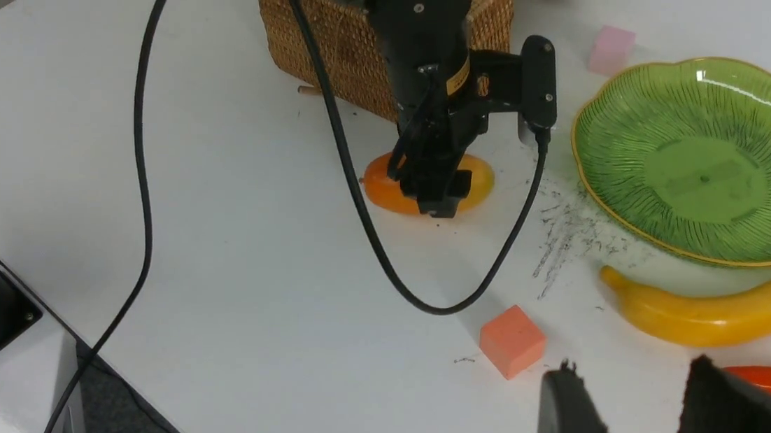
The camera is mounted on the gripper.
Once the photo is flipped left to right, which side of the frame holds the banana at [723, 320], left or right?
left
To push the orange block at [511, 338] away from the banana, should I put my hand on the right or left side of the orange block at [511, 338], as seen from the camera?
right
